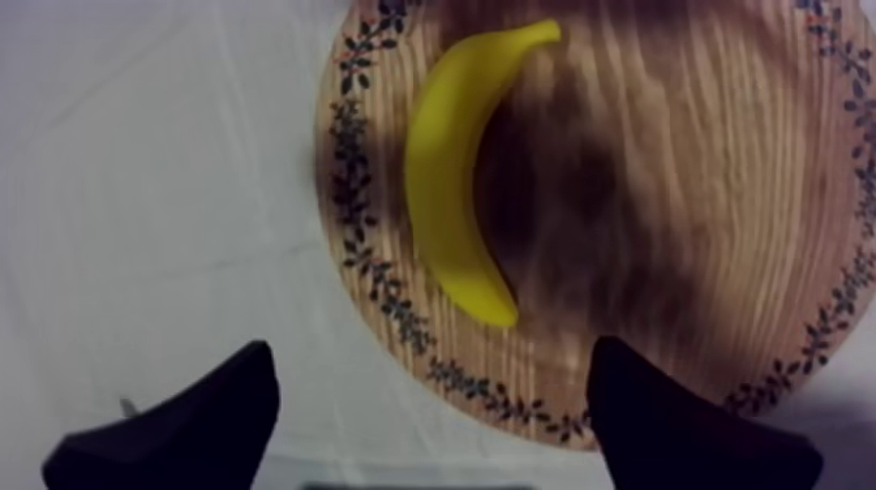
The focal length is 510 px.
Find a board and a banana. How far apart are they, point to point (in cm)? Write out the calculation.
Board: at (678, 196), depth ≈ 22.4 cm
Banana: at (450, 183), depth ≈ 22.3 cm
Difference across the image ≈ 10.9 cm
Depth difference = 22.4 - 22.3 = 0.1 cm
Total distance = √(difference across the image² + depth difference²) = √(10.9² + 0.1²) = 10.9 cm
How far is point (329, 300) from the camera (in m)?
0.308
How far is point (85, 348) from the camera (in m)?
0.438
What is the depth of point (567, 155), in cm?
23.4
